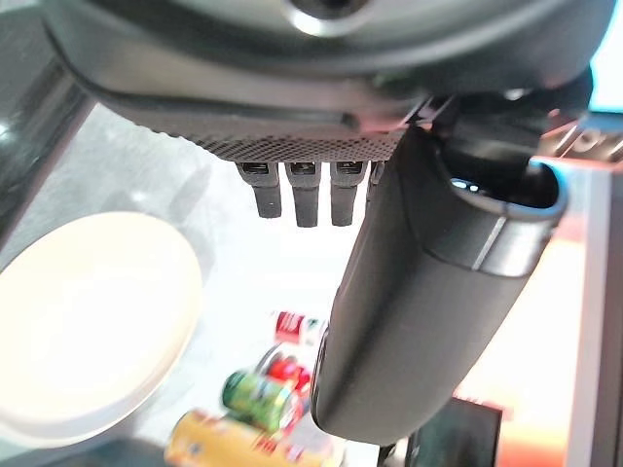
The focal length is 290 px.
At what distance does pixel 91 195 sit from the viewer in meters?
0.244

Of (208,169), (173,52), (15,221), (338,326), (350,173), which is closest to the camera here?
(173,52)

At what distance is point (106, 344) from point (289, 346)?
0.314 meters

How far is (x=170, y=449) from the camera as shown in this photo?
33.4 centimetres

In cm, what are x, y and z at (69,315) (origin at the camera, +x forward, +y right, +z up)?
(23.0, -19.9, -5.5)

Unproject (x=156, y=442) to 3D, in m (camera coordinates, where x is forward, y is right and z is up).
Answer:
(0.344, -0.196, -0.230)

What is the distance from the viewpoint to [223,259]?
40.8 cm

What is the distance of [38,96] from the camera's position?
0.662ft

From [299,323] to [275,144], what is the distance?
1.498 ft

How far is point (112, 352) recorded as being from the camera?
0.271 metres

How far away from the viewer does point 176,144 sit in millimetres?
316

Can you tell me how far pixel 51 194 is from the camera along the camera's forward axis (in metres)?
0.218

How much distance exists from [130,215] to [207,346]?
229mm

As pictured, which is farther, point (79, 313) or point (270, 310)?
point (270, 310)

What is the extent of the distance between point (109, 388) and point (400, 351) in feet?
1.035

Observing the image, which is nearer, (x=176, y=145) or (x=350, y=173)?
(x=350, y=173)

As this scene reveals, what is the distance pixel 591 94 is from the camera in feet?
0.160

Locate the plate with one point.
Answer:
(89, 321)
